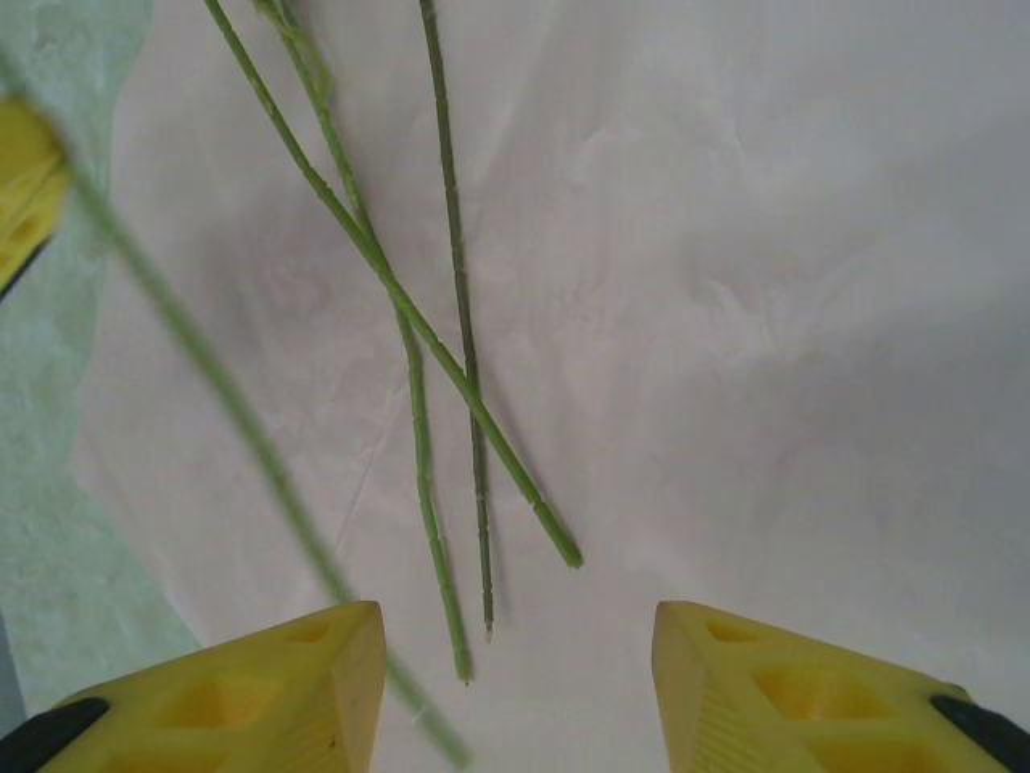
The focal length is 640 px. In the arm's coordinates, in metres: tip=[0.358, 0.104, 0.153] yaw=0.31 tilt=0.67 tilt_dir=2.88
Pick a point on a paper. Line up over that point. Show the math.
Paper: at (749, 224)
Going straight down, the gripper lands at: (753, 460)
Offset right in the image ≈ -0.004 m
Offset up in the image ≈ 0.077 m
Image right, in the arm's axes = (cos(yaw), sin(yaw)) = (cos(0.31), sin(0.31)) = (0.952, 0.305)
Image up, in the arm's axes = (-sin(yaw), cos(yaw)) = (-0.305, 0.952)
Move = offset right · image right + offset up · image up = -0.004 · (0.952, 0.305) + 0.077 · (-0.305, 0.952) = (-0.027, 0.072) m
Goal = tip + move = (0.358, 0.104) + (-0.027, 0.072) = (0.331, 0.176) m
Length of the move = √((-0.027)² + 0.072²) = 0.077 m
Already lined up (within 0.02 m)? 0.077 ≥ 0.02, so no
